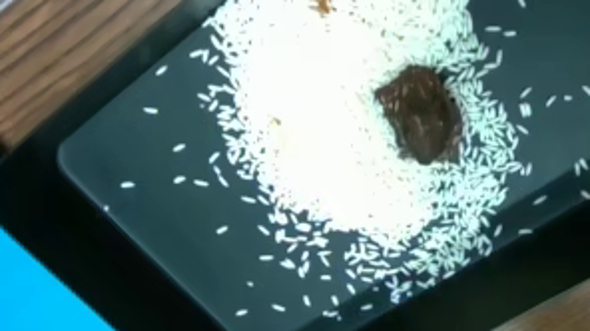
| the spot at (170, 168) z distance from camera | 32 cm. |
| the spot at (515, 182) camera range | 29 cm. |
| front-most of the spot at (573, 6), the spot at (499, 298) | The spot at (573, 6). |
